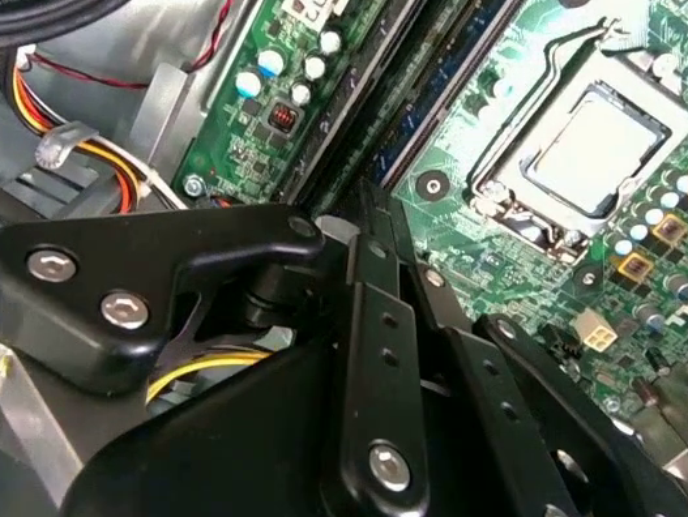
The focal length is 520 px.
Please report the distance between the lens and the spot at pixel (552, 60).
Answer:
Looks like 0.166 metres.
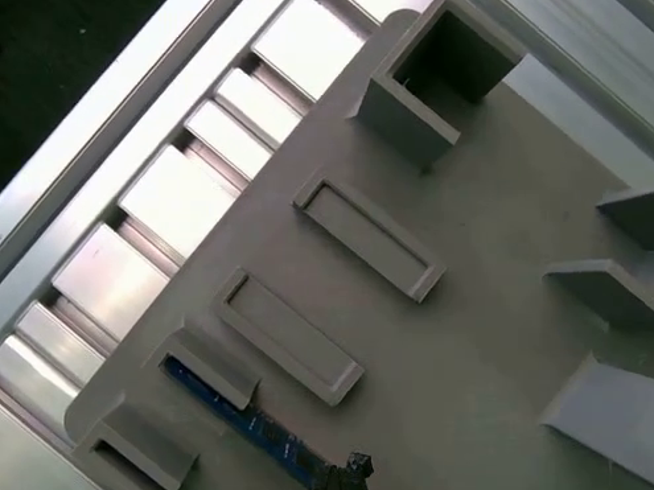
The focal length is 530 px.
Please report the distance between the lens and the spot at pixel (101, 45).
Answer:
Looks like 1.036 metres.
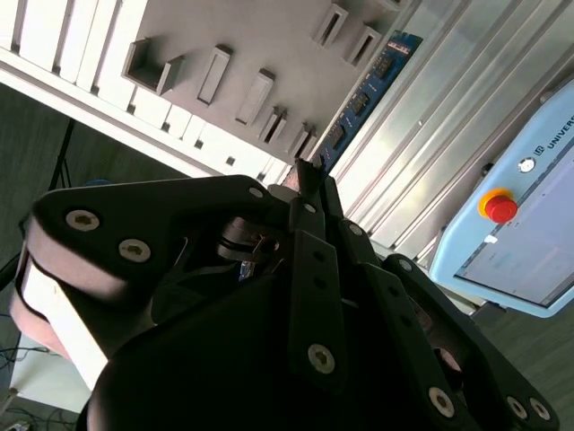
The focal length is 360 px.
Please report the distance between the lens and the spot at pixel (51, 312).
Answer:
Looks like 0.076 metres.
